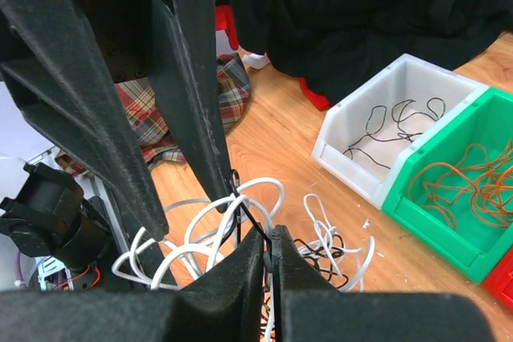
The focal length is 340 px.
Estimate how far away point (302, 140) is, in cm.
51.4
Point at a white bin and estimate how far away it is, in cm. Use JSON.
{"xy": [378, 126], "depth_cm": 48.4}
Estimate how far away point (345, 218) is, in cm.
41.9
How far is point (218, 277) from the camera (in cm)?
8.7
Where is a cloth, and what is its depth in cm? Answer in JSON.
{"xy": [156, 142], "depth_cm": 55.2}
